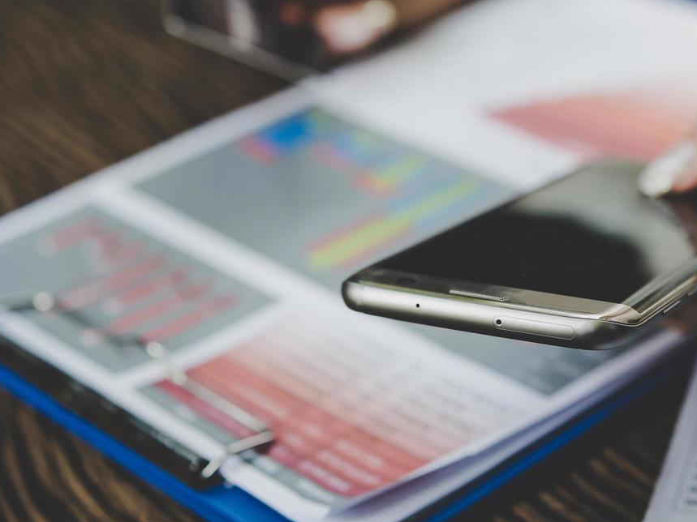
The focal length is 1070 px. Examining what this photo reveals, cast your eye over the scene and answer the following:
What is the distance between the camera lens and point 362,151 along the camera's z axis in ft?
1.81

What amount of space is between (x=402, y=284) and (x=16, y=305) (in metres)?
0.19

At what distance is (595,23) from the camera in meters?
0.64

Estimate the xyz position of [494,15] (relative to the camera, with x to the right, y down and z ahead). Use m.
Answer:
(0.09, -0.15, 0.66)

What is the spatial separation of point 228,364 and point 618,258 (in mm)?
158

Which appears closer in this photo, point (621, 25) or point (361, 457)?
point (361, 457)

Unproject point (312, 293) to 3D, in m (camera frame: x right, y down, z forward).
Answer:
(-0.02, 0.01, 0.46)

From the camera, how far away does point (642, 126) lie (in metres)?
0.55

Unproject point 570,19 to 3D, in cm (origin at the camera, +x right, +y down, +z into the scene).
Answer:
(14, -15, 64)

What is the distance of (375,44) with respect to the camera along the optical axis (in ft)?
2.11

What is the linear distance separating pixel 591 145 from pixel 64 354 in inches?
11.0

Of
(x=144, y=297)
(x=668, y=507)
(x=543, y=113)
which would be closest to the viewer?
(x=668, y=507)

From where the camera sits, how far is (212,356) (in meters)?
0.43

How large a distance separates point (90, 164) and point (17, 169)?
0.13 ft

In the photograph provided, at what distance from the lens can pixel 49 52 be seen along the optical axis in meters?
0.68

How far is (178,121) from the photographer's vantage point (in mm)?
598

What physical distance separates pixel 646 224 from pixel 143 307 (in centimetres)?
21

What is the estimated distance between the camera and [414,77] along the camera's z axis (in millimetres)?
614

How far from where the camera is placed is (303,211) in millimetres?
512

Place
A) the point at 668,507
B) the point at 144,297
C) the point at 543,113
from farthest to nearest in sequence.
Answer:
the point at 543,113 > the point at 144,297 > the point at 668,507

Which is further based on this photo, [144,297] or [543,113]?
[543,113]

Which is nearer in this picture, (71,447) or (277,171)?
(71,447)

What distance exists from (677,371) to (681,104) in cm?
21
